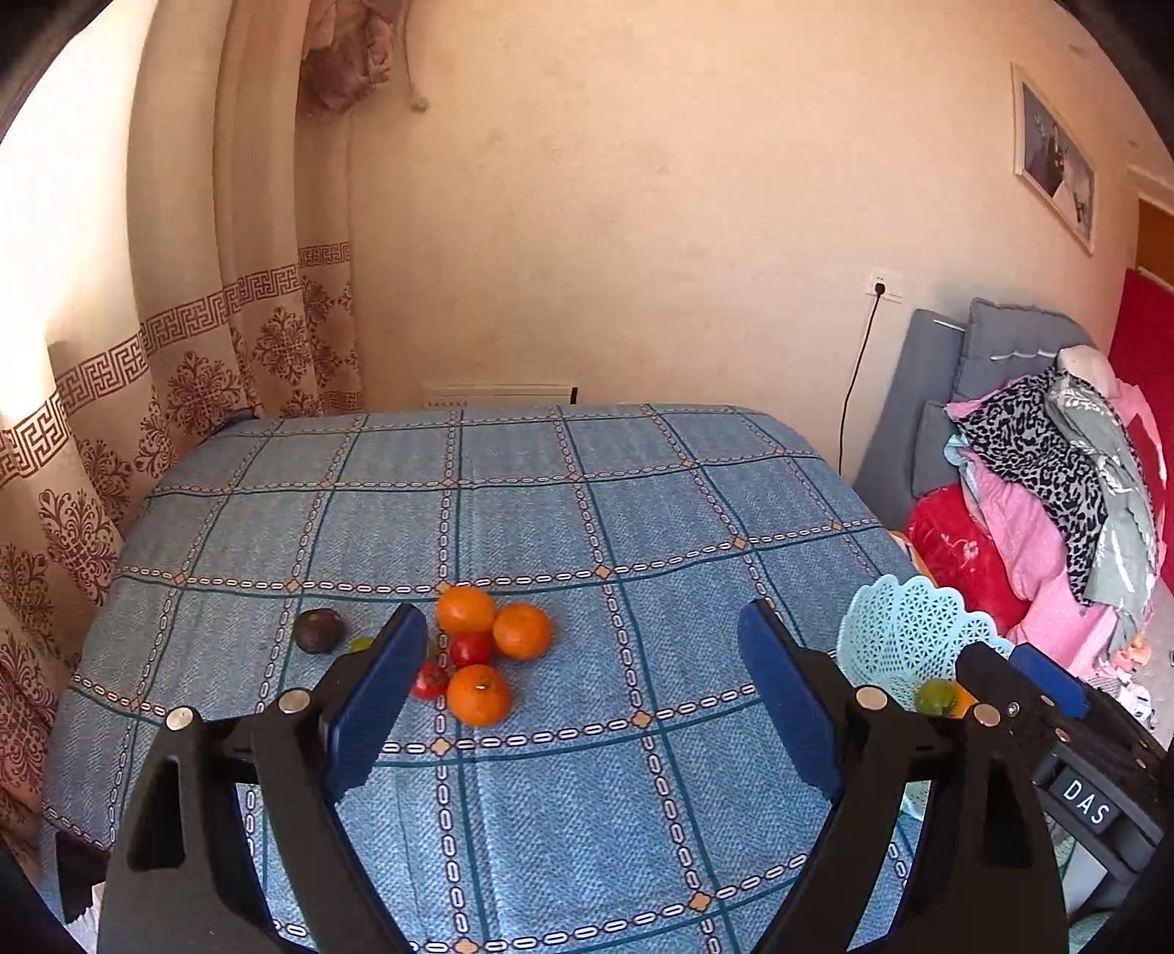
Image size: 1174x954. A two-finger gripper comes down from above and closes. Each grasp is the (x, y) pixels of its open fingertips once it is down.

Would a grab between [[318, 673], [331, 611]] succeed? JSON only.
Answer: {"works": true}

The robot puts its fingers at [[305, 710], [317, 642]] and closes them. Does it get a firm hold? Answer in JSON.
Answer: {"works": false, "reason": "finger_hits_object"}

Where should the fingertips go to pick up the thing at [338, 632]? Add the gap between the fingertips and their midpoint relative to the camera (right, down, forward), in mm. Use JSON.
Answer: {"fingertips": [[291, 660], [358, 620]], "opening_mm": 60, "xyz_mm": [-181, 110, 266]}

